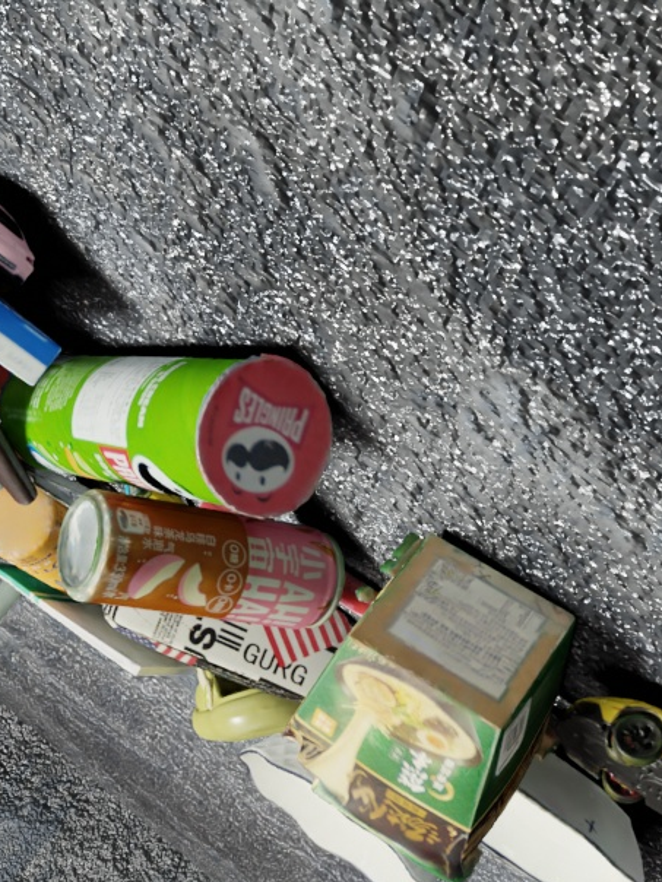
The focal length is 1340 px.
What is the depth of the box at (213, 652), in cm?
85.5
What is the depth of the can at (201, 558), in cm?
70.5
